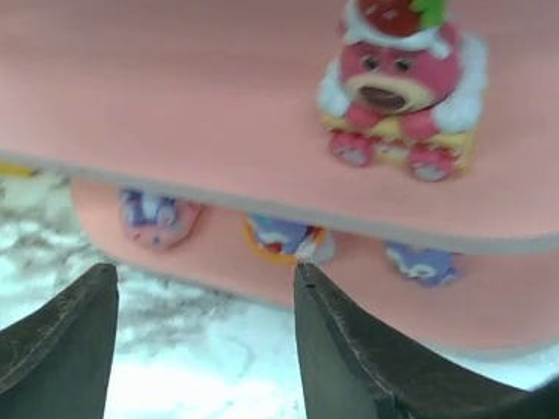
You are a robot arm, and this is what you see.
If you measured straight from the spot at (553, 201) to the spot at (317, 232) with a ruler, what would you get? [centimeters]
I get 16.1cm.

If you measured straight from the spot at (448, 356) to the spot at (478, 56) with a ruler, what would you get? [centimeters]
I get 22.2cm.

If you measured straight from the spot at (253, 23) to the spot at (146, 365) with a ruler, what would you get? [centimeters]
I get 26.3cm.

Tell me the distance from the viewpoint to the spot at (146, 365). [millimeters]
It's 418mm away.

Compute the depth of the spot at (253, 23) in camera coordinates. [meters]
0.262m from the camera.

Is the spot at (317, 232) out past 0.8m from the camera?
No.

